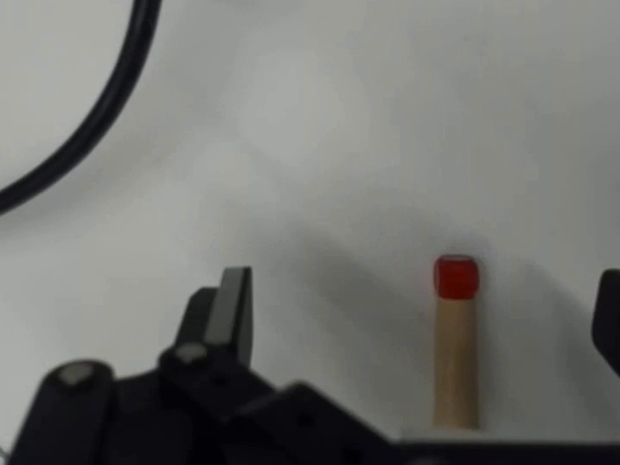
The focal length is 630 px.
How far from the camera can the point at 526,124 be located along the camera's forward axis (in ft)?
0.637

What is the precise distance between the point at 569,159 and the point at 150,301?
14.1 centimetres

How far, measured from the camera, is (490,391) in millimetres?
204

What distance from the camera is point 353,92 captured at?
198 mm

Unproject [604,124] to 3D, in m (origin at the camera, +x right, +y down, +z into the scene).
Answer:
(0.089, -0.033, 0.192)

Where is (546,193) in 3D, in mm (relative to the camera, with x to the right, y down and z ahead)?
(73, -12, 196)

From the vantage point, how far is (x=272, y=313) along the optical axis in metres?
0.208

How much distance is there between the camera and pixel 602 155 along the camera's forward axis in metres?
0.193

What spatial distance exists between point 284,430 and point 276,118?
0.127m

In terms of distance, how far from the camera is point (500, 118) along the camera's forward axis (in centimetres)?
19.5

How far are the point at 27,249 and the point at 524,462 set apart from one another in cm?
17.6

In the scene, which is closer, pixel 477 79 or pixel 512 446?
pixel 512 446

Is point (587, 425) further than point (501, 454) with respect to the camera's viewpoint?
Yes

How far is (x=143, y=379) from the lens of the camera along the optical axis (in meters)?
0.119

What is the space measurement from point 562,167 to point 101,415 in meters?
0.153

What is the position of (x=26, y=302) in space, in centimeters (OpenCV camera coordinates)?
(-9.6, 2.4, 21.5)

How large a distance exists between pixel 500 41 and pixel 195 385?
0.464ft

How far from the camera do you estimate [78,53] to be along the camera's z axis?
0.204m

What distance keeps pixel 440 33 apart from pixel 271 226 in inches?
3.14

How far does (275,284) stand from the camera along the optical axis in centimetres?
20.7

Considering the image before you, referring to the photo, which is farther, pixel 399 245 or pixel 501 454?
pixel 399 245
